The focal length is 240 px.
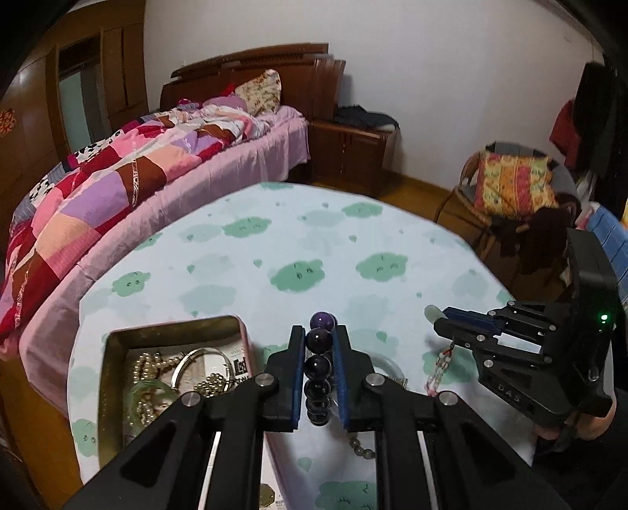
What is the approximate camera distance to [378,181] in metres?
1.486

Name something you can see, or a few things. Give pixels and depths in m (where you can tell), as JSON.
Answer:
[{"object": "open tin box", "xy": [169, 326], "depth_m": 0.187}, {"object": "cloud-print tablecloth", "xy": [298, 251], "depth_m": 0.316}, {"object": "wooden nightstand", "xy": [353, 157], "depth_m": 1.430}, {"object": "patterned cushion", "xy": [510, 188], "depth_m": 0.746}, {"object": "purple bead bracelet", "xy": [318, 371]}, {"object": "grey bead bracelet", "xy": [359, 449]}]

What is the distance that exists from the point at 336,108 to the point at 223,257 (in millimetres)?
1606

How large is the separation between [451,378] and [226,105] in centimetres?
169.6

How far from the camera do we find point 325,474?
144mm

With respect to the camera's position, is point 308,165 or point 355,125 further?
point 308,165

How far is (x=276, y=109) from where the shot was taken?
135.2 cm

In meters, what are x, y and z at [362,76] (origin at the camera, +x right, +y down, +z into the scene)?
(0.329, -1.408, 1.311)

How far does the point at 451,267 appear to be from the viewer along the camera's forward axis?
0.985 ft

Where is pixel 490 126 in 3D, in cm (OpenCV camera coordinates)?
(124.5, -103.5, 115.9)

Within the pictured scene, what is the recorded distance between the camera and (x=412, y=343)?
0.232m

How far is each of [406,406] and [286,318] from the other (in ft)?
0.647

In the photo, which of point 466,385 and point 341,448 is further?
point 466,385

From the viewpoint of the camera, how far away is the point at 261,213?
0.366 meters

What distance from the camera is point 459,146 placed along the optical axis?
1383mm

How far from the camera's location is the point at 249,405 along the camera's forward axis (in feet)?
0.216

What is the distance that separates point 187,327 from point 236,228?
0.187 meters

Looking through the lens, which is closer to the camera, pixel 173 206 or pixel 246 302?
pixel 246 302
